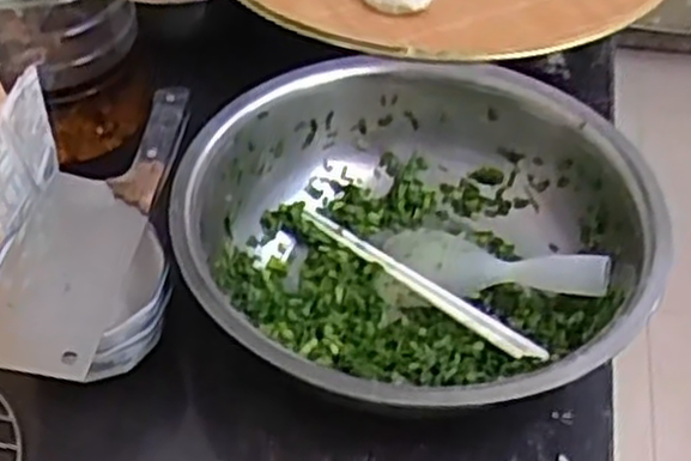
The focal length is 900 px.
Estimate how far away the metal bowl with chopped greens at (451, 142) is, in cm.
67.8
